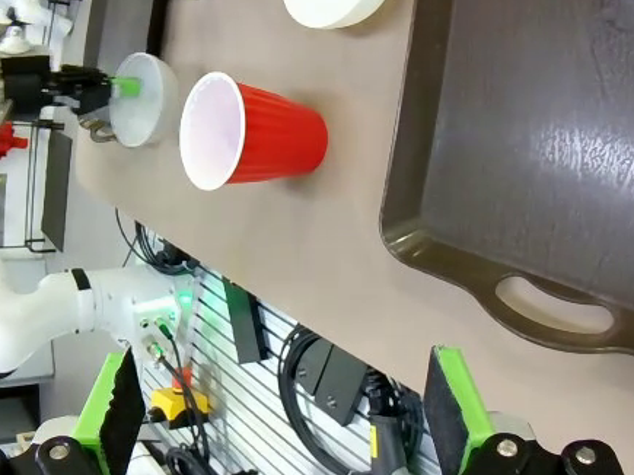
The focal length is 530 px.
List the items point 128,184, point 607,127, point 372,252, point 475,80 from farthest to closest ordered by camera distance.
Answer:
point 128,184 > point 372,252 > point 475,80 > point 607,127

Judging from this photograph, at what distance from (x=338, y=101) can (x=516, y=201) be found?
0.19 meters

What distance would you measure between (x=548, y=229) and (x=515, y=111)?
0.271 ft

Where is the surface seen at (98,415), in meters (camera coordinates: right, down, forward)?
(-0.049, 0.041, 0.109)

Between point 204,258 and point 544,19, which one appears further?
point 204,258

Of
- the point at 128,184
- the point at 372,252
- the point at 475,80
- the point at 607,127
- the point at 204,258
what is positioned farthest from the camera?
the point at 128,184

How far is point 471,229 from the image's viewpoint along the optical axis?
0.37 metres

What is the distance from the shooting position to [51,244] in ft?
12.71

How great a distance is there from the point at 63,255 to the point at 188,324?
3250 mm

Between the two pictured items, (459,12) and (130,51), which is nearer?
(459,12)

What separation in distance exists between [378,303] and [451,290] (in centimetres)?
7.4

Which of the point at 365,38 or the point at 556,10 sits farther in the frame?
the point at 365,38

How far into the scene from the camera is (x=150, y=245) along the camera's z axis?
96.9 cm

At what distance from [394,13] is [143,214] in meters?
0.50

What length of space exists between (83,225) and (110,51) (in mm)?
2845

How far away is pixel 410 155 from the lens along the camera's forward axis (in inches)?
15.24

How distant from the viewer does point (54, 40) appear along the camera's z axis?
3.32 metres

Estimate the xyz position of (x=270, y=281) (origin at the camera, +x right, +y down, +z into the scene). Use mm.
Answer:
(-48, 46, 544)

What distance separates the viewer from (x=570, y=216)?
31.4 cm

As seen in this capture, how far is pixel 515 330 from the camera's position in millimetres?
309

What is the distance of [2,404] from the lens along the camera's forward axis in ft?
13.46

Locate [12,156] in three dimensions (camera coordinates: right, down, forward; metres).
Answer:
(-2.292, -0.597, 3.502)

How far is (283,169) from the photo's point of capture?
1.484 ft
